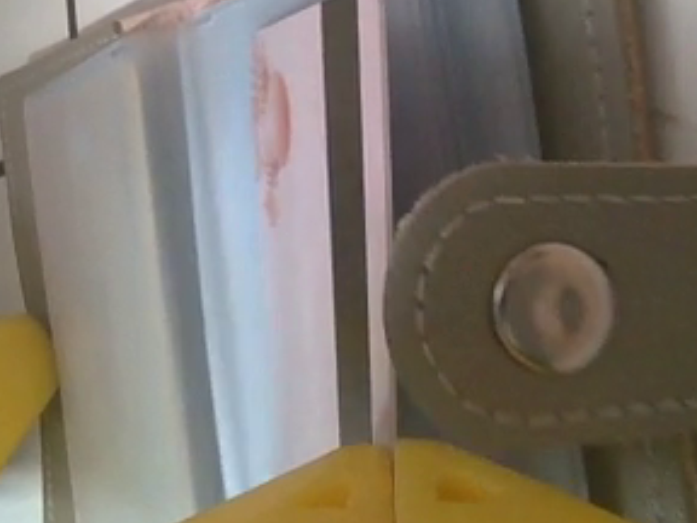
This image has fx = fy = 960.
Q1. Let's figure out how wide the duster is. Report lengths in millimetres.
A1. Duster not found

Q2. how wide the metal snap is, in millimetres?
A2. 11

